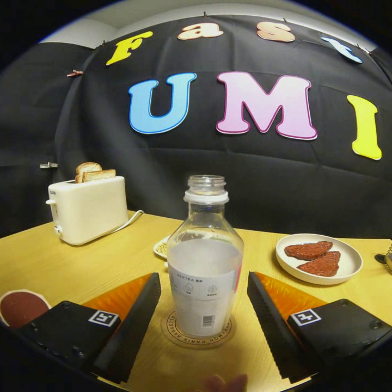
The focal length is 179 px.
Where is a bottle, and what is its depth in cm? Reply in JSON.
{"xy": [206, 256], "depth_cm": 10.7}
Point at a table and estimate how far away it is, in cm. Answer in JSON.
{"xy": [72, 267], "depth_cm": 24.7}
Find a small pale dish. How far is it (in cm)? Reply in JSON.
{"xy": [160, 247], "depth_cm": 33.1}
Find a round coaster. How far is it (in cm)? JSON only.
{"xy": [176, 333], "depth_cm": 13.2}
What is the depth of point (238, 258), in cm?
11.4
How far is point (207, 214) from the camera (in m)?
0.115
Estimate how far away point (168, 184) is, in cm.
64.3
